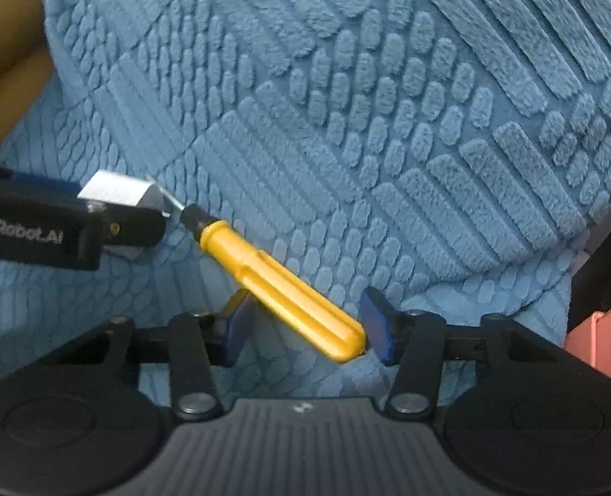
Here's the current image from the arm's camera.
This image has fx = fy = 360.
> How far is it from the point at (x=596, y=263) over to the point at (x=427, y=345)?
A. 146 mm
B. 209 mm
A. 146 mm
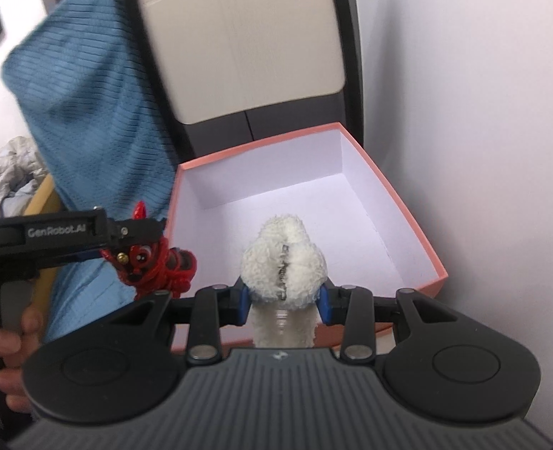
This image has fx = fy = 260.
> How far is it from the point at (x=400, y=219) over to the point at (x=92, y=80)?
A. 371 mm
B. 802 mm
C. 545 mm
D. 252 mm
C. 545 mm
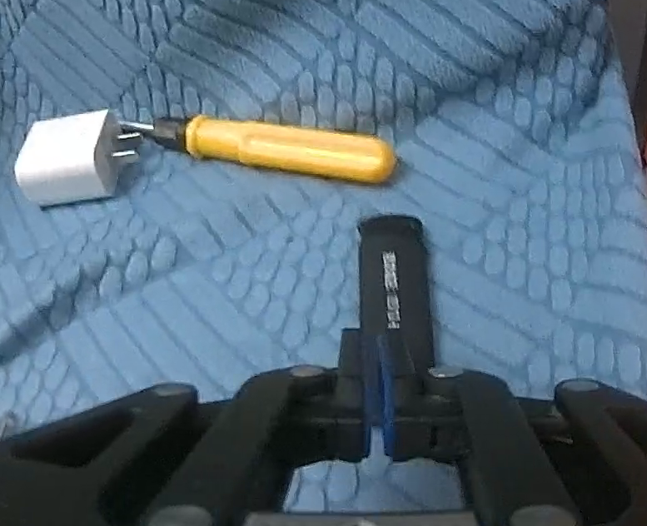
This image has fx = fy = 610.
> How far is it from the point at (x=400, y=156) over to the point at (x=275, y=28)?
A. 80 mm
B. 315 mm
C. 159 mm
A. 80 mm
